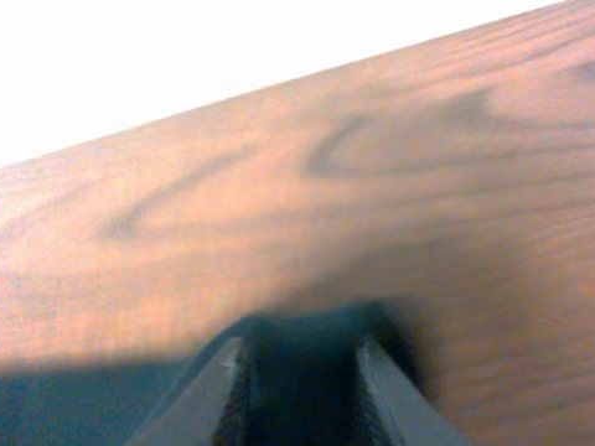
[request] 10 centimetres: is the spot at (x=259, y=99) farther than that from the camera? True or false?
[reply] true
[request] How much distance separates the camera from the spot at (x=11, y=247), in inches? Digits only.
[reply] 11.1
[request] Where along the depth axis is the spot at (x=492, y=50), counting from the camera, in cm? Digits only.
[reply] 26.9
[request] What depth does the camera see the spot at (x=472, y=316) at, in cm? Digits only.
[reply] 18.4
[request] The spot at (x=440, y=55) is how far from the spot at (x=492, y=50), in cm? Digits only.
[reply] 3.3
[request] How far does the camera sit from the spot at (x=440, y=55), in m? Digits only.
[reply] 0.279
